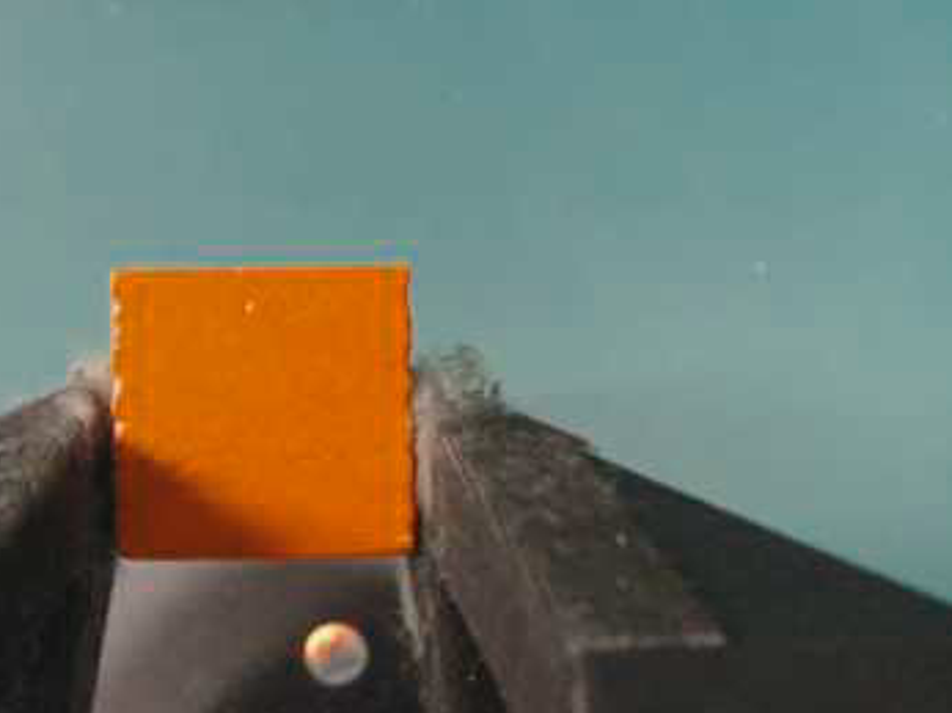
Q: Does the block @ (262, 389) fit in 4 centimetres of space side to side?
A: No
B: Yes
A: B
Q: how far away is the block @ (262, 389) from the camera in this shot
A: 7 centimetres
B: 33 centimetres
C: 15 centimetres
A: C
